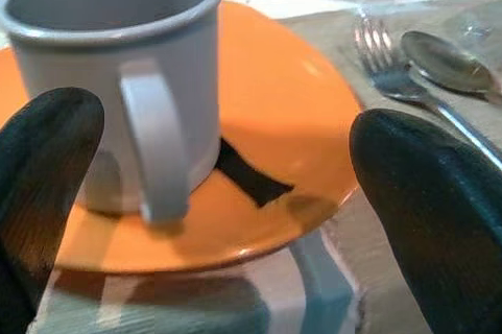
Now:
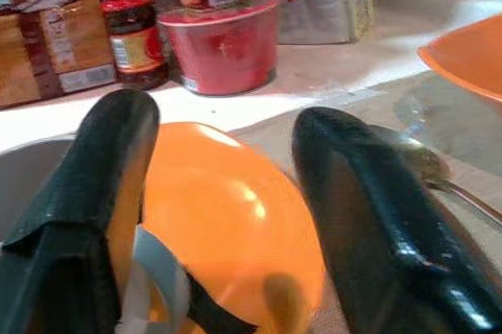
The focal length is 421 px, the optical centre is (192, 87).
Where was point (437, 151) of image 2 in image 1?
[490, 68]
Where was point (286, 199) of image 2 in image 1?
[332, 83]
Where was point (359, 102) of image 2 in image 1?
[408, 13]
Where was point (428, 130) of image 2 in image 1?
[481, 48]
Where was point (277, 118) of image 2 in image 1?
[316, 16]
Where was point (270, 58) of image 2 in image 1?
out of view
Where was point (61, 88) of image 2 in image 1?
out of view
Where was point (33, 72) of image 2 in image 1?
out of view
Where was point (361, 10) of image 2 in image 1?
out of view
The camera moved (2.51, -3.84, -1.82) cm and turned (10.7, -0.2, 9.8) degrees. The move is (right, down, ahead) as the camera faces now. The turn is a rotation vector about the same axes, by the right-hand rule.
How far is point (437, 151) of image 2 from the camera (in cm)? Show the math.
Match in image 1: (490, 68)
Lens distortion: small
Corrected for the turn = (490, 68) rotated by (-10.7, 0.2, -9.8) degrees = (491, 96)
Parallax in y = 96 - 151 = -55 px
Pixels from centre = 96 - 87 = 9 px
Depth = (focal length * move down - pixels from centre * move ahead) / parallax = (421 * (-3.84) - 9 * (-1.82)) / (-55) = (-1616.64 - (-16.38)) / (-55) = -1600.26 / (-55) = 29.1 cm
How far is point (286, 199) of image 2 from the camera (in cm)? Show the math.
Match in image 1: (332, 83)
Lens distortion: small
Corrected for the turn = (332, 83) rotated by (-10.7, 0.2, -9.8) degrees = (339, 138)
Parallax in y = 138 - 199 = -61 px
Pixels from centre = 138 - 87 = 51 px
Depth = (focal length * move down - pixels from centre * move ahead) / parallax = (421 * (-3.84) - 51 * (-1.82)) / (-61) = (-1616.64 - (-92.82)) / (-61) = -1523.82 / (-61) = 25.0 cm
